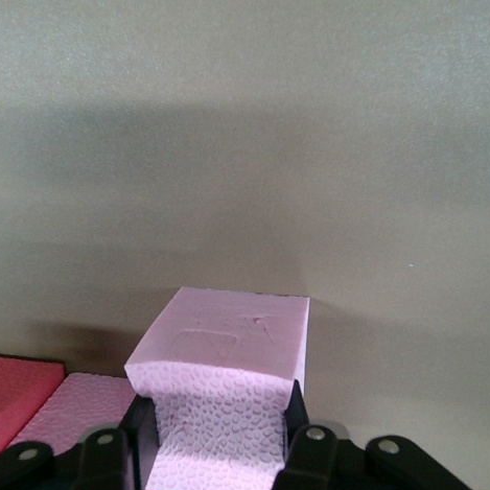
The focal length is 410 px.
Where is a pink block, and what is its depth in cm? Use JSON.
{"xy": [217, 363], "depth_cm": 13.1}
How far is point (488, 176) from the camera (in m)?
0.150
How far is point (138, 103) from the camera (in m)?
0.162
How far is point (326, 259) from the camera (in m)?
0.171
